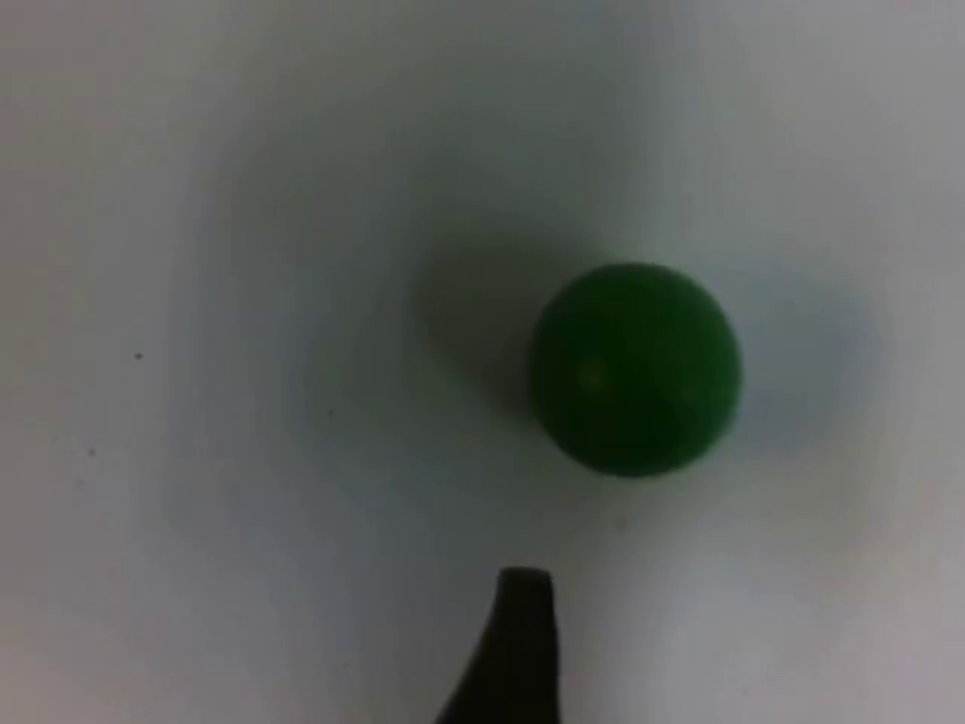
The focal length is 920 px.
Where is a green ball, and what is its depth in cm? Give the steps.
Location: (635, 355)
Opposite edges: (529, 370), (741, 370)
Apparent size = 741 - 529 = 212 px
Real size ~ 4.1 cm
Depth = focal length * real size / apparent size = 920 * 4.1 / 212 = 17.8 cm
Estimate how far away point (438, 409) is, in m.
0.213
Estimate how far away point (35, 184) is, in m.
0.217
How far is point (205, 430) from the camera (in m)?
0.215
